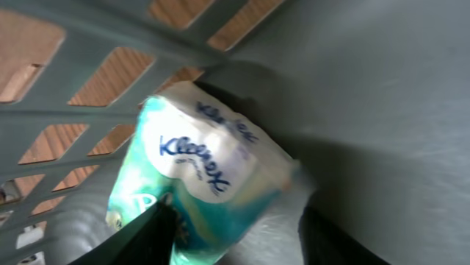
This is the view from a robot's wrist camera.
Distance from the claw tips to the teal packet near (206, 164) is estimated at 3.2 cm.
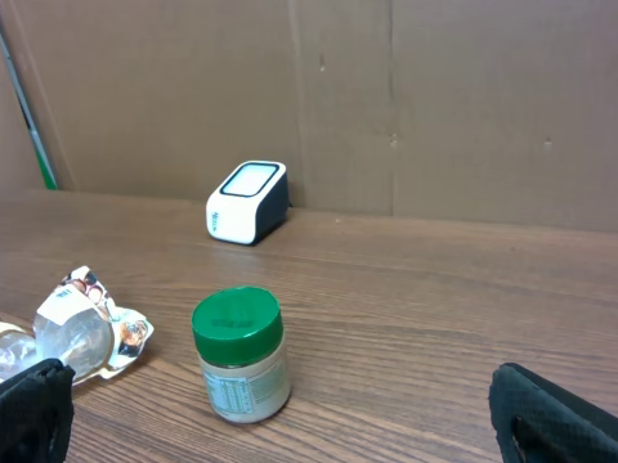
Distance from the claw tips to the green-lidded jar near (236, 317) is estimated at 21.6 cm.
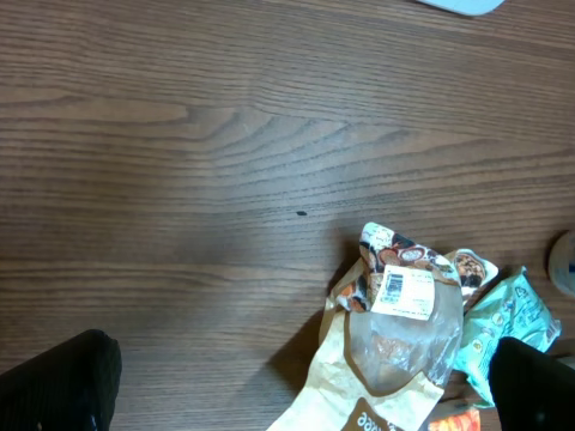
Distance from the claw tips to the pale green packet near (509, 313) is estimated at 32.0 cm.
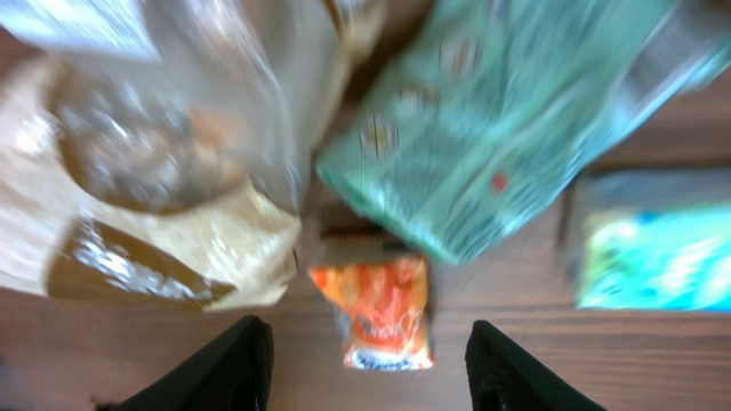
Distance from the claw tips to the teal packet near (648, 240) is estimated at 10.5 cm.
